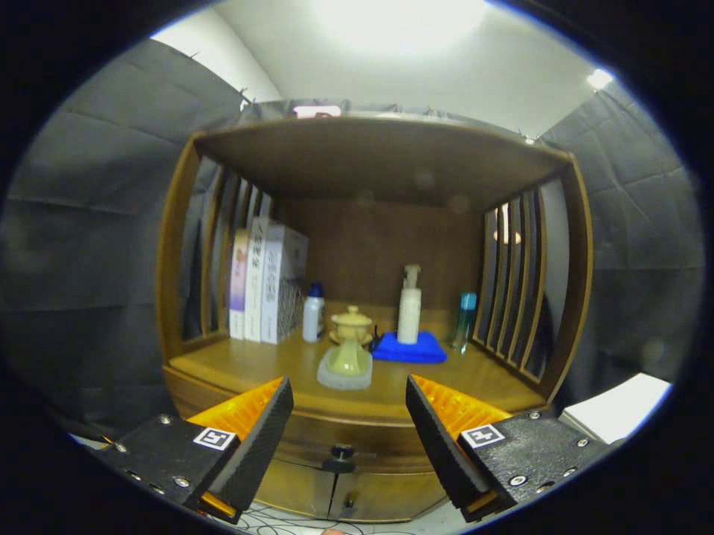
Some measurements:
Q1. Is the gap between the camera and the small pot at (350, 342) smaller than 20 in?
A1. yes

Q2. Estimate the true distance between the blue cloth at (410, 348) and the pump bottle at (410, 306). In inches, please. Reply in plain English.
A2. Looks like 3.9 in.

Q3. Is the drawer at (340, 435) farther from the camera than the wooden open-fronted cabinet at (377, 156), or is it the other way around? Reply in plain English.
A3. The wooden open-fronted cabinet is further.

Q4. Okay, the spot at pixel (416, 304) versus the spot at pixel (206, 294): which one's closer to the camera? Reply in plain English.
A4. The spot at pixel (206, 294) is nearer the lens.

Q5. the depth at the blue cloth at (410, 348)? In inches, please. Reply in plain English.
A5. 16.3 in or so.

